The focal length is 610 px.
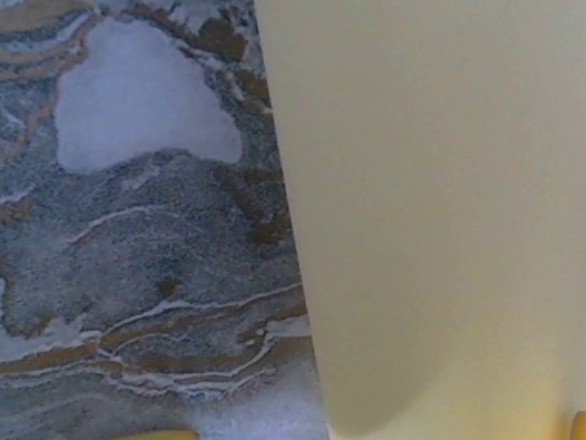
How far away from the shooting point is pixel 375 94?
0.076m

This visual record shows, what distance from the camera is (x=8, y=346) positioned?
8.3cm

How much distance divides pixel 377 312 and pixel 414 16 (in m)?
0.041

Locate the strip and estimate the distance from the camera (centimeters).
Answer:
[545,158], 8.0 centimeters

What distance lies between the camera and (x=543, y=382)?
92 mm

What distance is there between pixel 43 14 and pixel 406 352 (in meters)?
0.064

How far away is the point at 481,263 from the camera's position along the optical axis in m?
0.084

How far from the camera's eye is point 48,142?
75 millimetres

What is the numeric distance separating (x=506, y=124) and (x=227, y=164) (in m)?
0.037

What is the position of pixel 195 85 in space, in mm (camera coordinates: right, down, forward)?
(-12, -16, 75)

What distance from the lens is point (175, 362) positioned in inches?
3.45

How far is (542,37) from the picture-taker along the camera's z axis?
7.5 cm

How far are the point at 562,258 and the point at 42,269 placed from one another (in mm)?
71

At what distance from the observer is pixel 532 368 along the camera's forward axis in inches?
3.57

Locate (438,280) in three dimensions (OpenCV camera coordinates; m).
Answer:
(0.021, 0.009, 0.084)

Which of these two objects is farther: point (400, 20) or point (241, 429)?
point (241, 429)

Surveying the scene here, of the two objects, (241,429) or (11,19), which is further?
(241,429)
